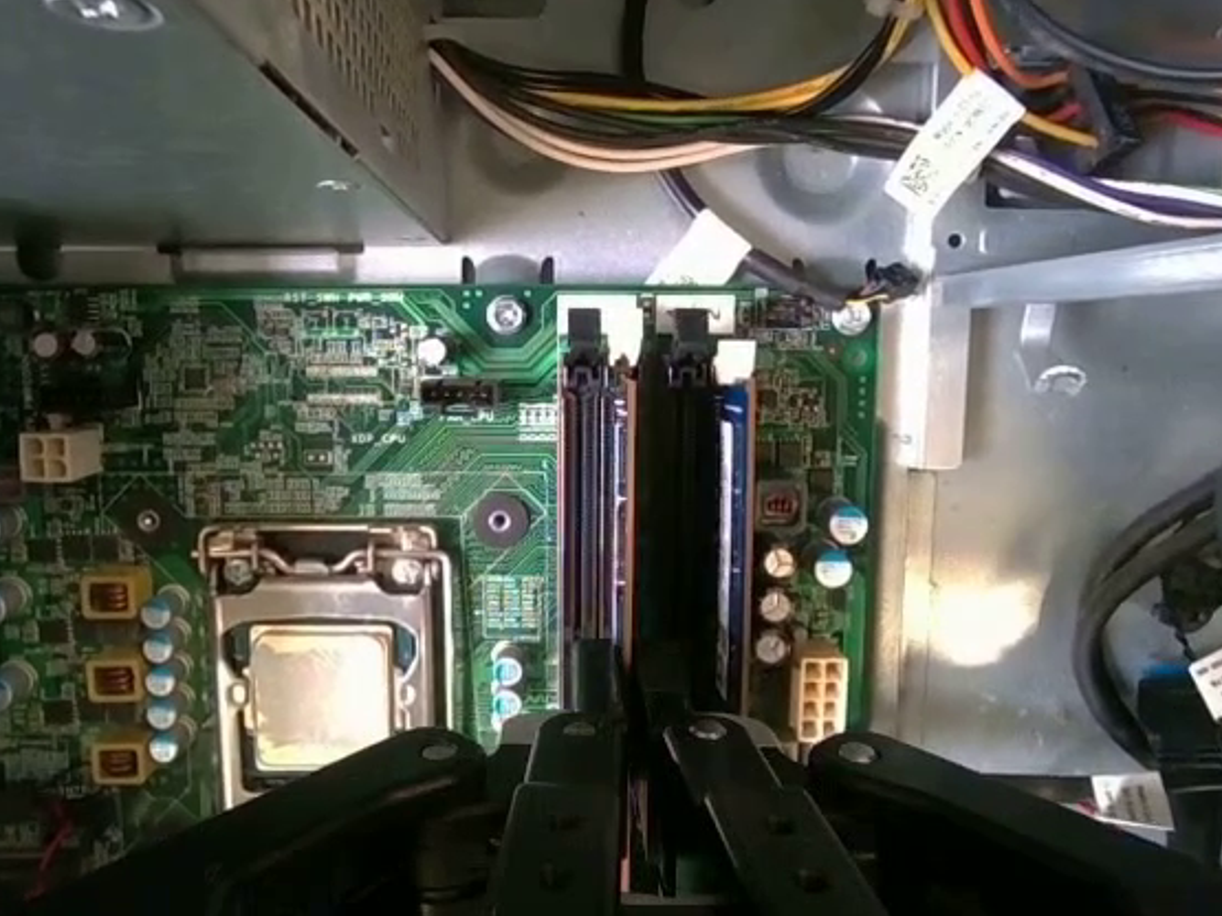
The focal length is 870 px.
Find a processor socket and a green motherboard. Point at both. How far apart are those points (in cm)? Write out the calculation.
Processor socket: at (333, 615), depth ≈ 18.3 cm
Green motherboard: at (104, 472), depth ≈ 18.4 cm
Gap across the image ≈ 5.8 cm
Depth gap = 18.4 - 18.3 = 0.1 cm
Total distance = √(gap across the image² + depth gap²) = √(5.8² + 0.1²) = 5.8 cm
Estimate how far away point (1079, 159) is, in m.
0.165
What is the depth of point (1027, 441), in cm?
20.4
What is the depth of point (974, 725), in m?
0.211
